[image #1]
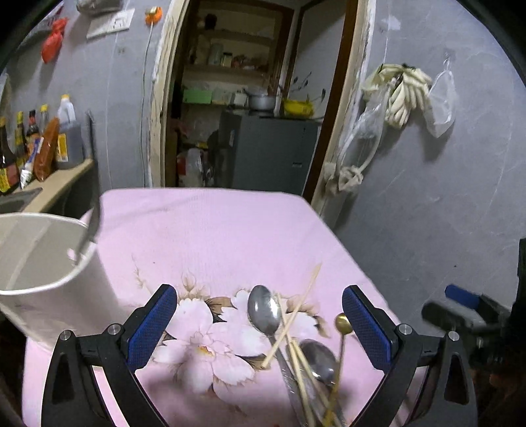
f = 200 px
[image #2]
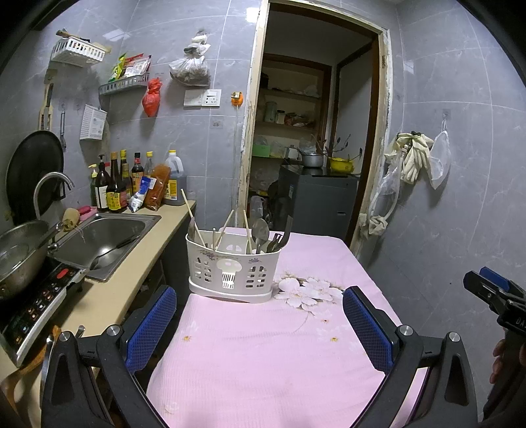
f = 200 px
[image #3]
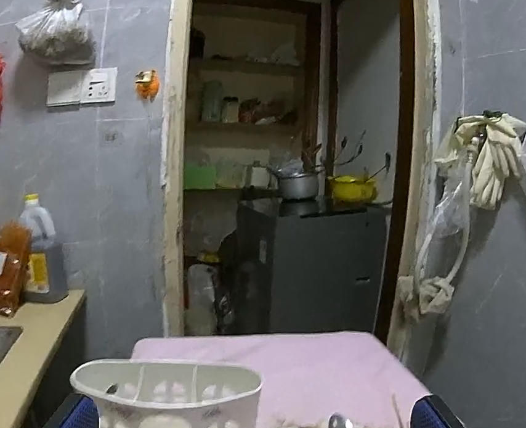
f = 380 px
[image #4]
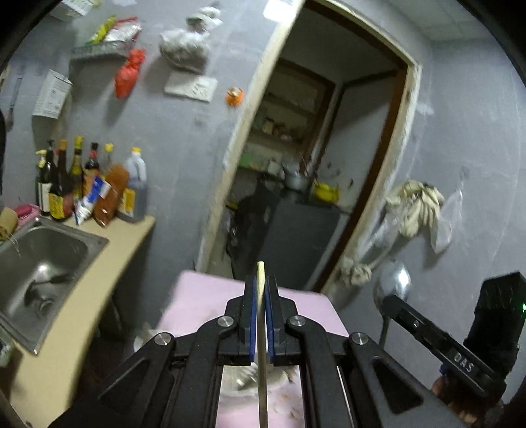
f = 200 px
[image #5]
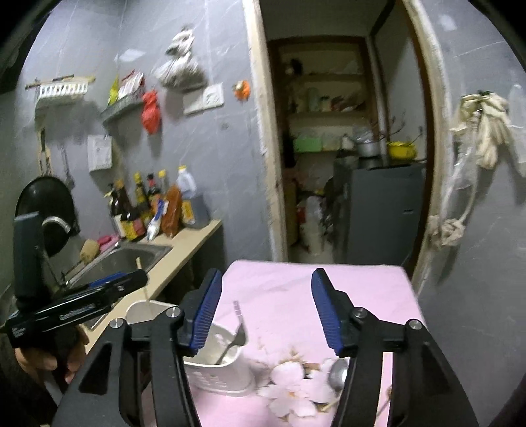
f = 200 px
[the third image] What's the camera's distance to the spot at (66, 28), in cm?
69.1 cm

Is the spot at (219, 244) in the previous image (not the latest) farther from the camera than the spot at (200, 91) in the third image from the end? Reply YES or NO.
NO

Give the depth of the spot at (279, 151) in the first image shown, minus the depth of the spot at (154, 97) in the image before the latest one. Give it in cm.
56.7 cm

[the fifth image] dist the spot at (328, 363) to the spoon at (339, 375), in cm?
3.3 cm

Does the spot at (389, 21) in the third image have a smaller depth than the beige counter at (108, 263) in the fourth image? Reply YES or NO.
NO

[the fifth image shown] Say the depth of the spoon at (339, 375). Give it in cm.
22.2 cm

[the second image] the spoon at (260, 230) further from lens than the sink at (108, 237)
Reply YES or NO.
NO

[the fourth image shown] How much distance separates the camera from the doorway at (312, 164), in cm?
190.2 cm

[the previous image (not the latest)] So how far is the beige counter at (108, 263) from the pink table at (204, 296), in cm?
26.5 cm

